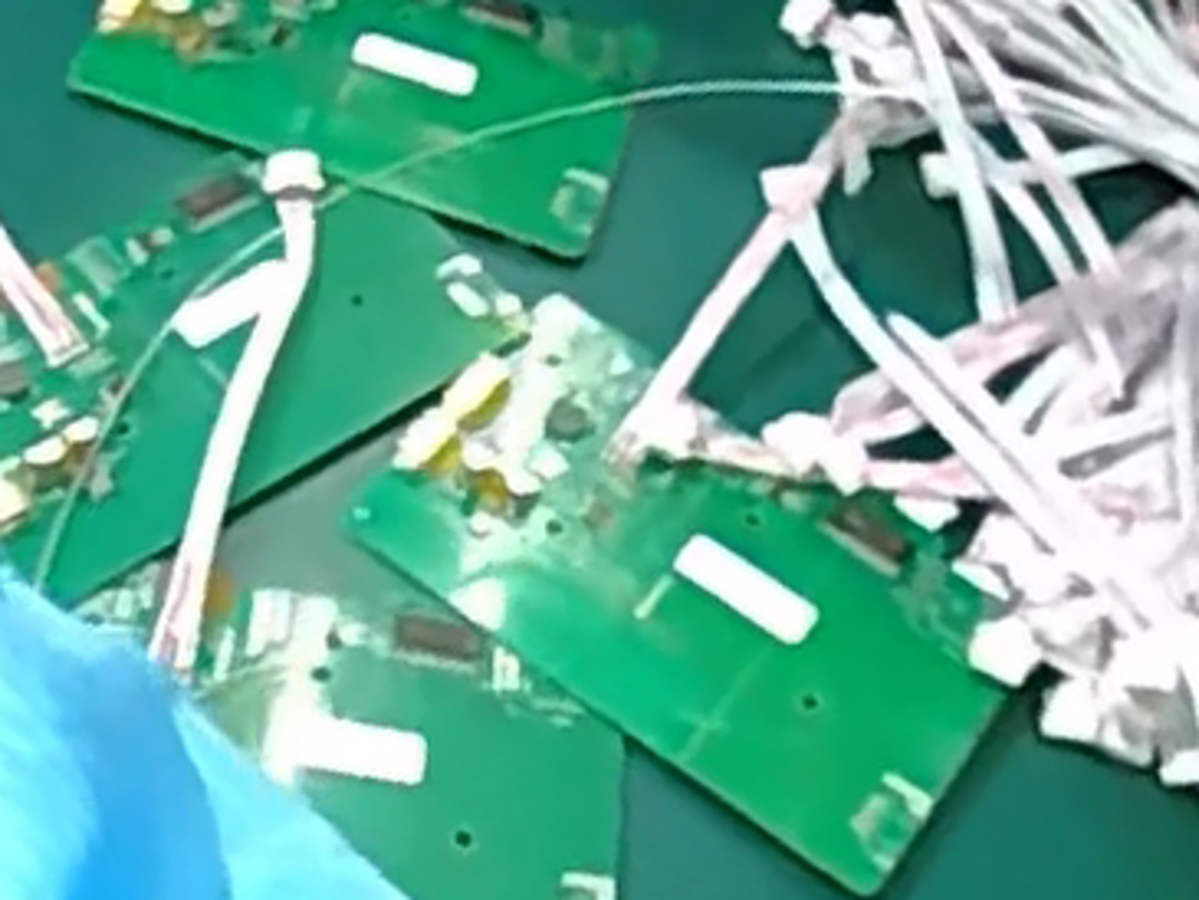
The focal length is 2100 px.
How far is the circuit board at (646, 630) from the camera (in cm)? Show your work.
Endpoints: (424, 412), (954, 787)
Real span: about 13.8 cm
Span in pixels = sqrt((954 - 424)^2 + (787 - 412)^2) = 649 px
Distance from the camera = focal length * real span / span in pixels = 2100 * 13.8 / 649 = 44.7 cm
